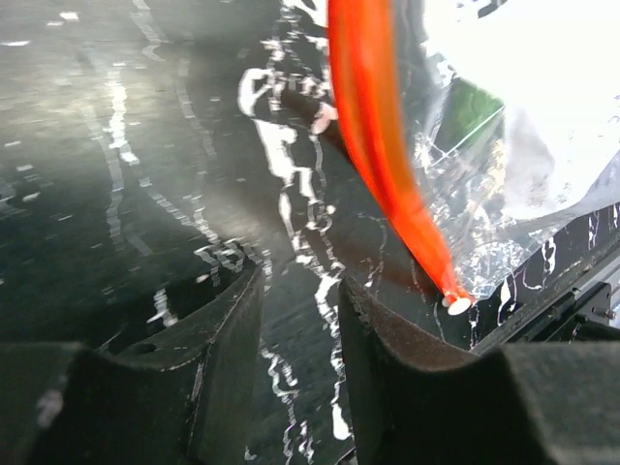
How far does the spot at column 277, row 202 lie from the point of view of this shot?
about 0.173 metres
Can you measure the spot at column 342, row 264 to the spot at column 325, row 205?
about 0.034 metres
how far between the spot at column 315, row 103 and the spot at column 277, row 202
about 0.050 metres
